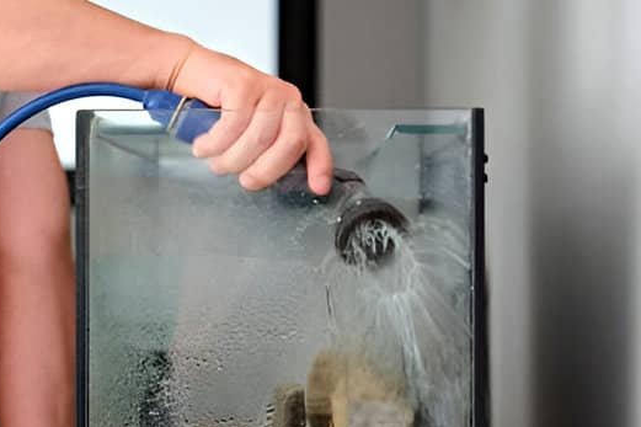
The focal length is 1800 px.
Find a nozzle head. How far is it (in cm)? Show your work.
Pixel: (368, 231)
Edge pixels: (340, 254), (398, 209)
Span in pixels = sqrt((398 - 340)^2 + (254 - 209)^2) = 73 px
Actual span ≈ 5.4 cm
Distance from the camera = focal length * actual span / span in pixels = 1800 * 5.4 / 73 = 133.2 cm
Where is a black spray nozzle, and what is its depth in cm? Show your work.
Pixel: (347, 187)
Edge pixels: (148, 94), (394, 241)
Span in pixels = sqrt((394 - 148)^2 + (241 - 94)^2) = 287 px
Actual span ≈ 21.3 cm
Distance from the camera = focal length * actual span / span in pixels = 1800 * 21.3 / 287 = 133.6 cm
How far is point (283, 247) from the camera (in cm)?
135.3
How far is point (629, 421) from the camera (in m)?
1.353
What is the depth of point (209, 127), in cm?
132.4
